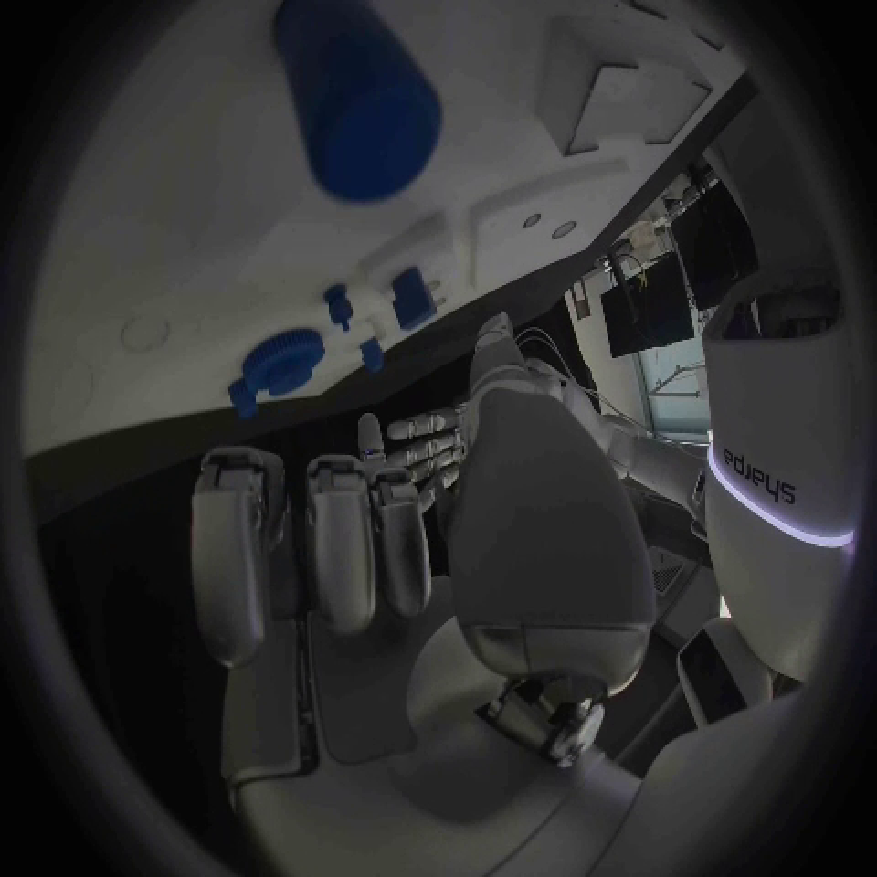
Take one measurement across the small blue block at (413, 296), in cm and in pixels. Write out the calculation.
Actual size ≈ 2.0 cm
Opposite edges: (396, 306), (428, 289)
Size in the image = sqrt((428 - 396)^2 + (306 - 289)^2) = 36 px
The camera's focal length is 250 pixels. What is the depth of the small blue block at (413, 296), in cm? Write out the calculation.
Distance = focal length * actual size / size in the image = 250 * 2.0 / 36 = 13.9 cm
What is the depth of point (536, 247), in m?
0.176
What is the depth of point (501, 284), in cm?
25.2
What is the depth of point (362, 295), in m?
0.150
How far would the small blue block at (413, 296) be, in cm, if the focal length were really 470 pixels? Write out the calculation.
Distance = focal length * actual size / size in the image = 470 * 2.0 / 36 = 26.1 cm
